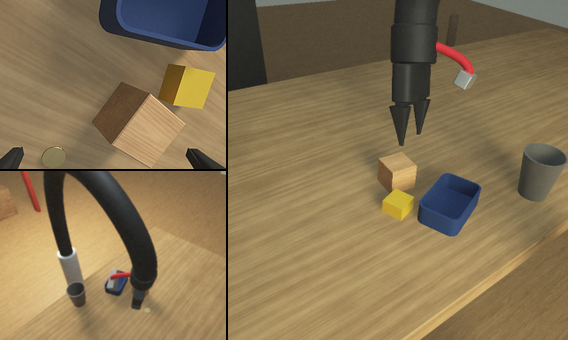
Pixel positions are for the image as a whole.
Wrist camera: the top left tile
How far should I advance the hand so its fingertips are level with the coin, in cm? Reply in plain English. For the fingertips to be even with the coin, the arm must advance 4.5 centimetres.
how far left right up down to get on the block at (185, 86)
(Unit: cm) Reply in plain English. The sideways and vertical offset from the gripper's axis to the block at (185, 86) is 7.6 centimetres right and 1.2 centimetres up.
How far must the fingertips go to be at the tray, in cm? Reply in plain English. The gap from the gripper tips to the tray is around 13.3 centimetres.
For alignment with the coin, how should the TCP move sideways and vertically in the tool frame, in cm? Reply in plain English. Getting the TCP in line with the coin takes 4.1 centimetres left and 4.6 centimetres down.
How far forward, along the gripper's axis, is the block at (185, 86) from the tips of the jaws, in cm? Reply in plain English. The along-axis distance from the fingertips to the block at (185, 86) works out to 7.1 centimetres.
